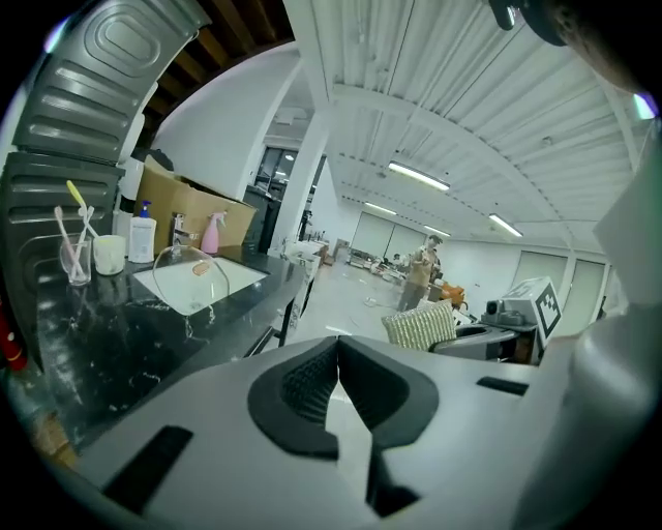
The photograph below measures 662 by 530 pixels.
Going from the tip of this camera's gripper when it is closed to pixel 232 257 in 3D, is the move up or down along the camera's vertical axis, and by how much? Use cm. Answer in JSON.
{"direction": "up", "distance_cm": 7.2}

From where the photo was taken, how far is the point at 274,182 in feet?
18.347

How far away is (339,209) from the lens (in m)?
4.793

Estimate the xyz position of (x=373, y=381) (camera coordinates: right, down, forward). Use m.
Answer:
(0.021, 0.061, 0.066)

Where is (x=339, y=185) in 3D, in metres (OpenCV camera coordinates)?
(0.229, -2.501, 4.904)

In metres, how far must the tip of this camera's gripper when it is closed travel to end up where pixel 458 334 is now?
0.188

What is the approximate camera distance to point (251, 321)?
1.268 feet

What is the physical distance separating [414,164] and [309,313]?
3254 millimetres

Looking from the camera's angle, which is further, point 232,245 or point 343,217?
point 343,217

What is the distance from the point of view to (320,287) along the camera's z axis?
311.4cm

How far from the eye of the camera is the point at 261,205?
1.574 metres

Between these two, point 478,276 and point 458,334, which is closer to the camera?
point 458,334

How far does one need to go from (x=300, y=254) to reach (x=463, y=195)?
375.0cm

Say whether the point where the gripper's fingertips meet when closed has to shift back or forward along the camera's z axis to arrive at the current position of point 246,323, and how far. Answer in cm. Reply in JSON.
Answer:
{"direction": "forward", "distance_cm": 25.0}

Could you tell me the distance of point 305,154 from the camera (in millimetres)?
1763

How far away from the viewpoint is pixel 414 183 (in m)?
3.311

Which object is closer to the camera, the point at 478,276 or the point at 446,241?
the point at 478,276

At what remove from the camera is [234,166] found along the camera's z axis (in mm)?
1003

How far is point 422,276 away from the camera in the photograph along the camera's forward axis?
2467 mm

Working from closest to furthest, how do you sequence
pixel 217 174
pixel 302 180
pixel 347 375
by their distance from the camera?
1. pixel 347 375
2. pixel 217 174
3. pixel 302 180

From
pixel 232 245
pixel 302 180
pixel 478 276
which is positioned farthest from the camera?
pixel 478 276

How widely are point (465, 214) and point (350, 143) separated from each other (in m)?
3.723

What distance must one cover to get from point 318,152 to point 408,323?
221.0cm

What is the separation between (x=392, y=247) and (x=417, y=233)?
38.51 inches

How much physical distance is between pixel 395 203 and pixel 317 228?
9.110ft

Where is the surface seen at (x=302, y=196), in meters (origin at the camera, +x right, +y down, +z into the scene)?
(-0.379, -0.809, 1.851)

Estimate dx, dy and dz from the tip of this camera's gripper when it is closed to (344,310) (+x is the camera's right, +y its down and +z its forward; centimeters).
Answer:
(18.8, 74.7, 235.8)
